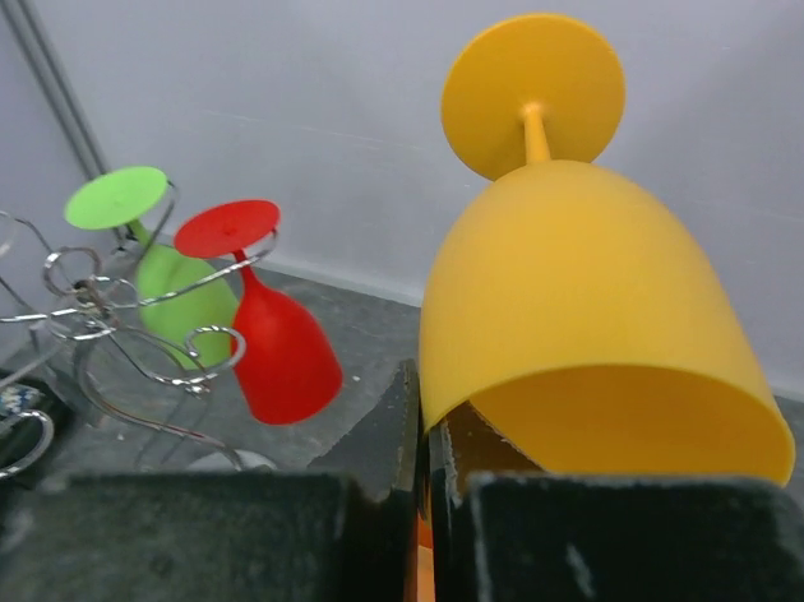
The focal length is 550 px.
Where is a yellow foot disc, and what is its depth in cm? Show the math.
Location: (540, 60)
Opposite edges: (442, 110), (621, 76)
Span in pixels = √((621 - 442)² + (110 - 76)²) = 182 px
Physical span ≈ 7.1 cm
Depth = focal length × physical span / span in pixels = 550 × 7.1 / 182 = 21.5 cm
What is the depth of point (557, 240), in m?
0.110
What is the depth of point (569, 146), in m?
0.228
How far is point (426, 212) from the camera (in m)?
0.734
